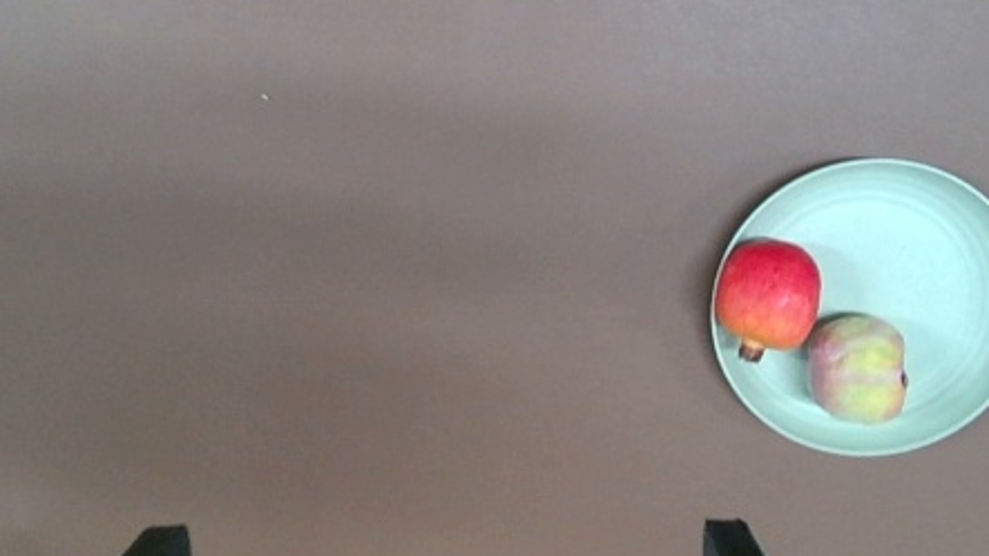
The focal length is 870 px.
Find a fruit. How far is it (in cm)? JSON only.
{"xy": [771, 284], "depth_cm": 58.4}
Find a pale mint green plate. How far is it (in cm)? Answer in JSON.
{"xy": [914, 251], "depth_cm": 63.1}
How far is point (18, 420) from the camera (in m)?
0.771
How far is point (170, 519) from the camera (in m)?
0.771
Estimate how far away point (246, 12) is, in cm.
66.2
